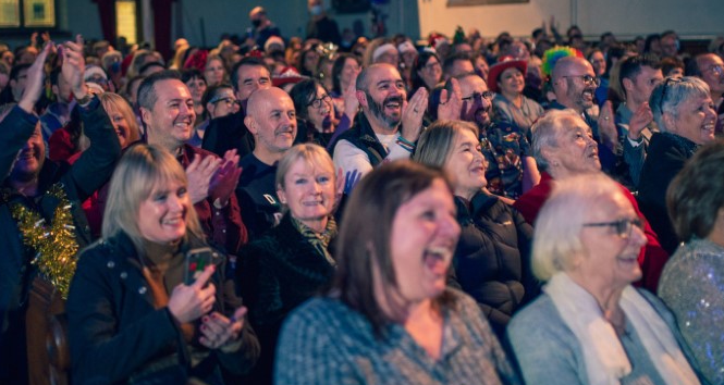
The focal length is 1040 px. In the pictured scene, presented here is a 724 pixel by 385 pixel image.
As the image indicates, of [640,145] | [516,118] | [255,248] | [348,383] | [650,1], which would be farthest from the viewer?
[650,1]

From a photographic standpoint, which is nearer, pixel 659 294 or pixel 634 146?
pixel 659 294

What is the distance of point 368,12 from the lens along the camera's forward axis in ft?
74.2

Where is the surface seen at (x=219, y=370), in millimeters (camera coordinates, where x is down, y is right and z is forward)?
(574, -460, 3342)

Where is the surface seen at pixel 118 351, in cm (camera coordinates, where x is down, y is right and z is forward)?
(46, -71, 300)

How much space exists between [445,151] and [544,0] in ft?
45.0

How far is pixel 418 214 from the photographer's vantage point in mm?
2492

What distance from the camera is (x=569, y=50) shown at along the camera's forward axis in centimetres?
916

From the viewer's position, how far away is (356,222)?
252 cm

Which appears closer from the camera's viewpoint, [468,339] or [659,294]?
[468,339]

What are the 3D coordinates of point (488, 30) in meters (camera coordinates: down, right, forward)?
(-2.97, 2.32, 19.12)

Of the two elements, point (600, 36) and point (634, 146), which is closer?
point (634, 146)

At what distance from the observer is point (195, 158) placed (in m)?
4.68

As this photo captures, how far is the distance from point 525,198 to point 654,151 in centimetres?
75

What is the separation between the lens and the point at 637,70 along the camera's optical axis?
6899mm

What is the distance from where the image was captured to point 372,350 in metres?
2.43

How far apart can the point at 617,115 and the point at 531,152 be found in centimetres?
217

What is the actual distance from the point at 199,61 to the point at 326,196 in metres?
8.78

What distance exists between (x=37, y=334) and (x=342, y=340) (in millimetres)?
1622

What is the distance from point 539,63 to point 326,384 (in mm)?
8355

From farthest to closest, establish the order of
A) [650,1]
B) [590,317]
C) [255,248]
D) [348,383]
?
[650,1] → [255,248] → [590,317] → [348,383]

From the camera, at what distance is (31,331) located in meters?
3.71

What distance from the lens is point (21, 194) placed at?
4.33 meters
